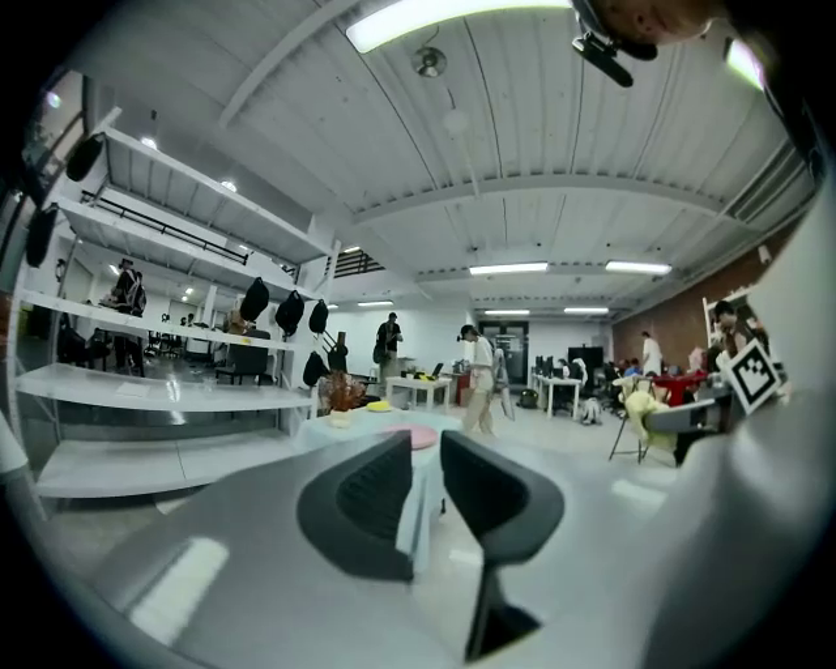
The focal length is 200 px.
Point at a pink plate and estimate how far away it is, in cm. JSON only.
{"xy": [425, 438], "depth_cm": 76.0}
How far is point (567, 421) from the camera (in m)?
3.131
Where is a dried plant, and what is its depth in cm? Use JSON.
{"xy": [344, 393], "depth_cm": 84.9}
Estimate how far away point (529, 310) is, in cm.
531.2
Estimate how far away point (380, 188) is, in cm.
210.3
